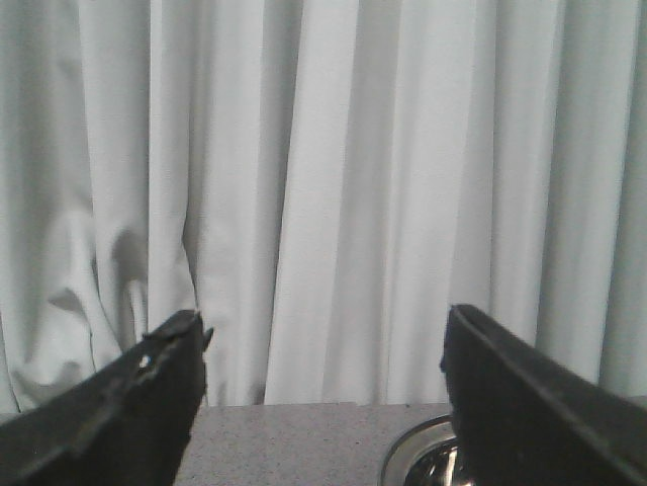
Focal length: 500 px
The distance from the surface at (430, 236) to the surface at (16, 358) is 560 millimetres.
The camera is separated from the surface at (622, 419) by 68 millimetres.
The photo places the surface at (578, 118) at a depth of 745 millimetres.
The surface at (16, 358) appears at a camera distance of 634 millimetres.
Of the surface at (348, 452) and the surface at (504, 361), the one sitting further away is the surface at (348, 452).
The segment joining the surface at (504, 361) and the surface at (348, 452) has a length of 573 millimetres.
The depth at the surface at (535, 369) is 81 millimetres.
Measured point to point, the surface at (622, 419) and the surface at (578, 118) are 778 millimetres apart.
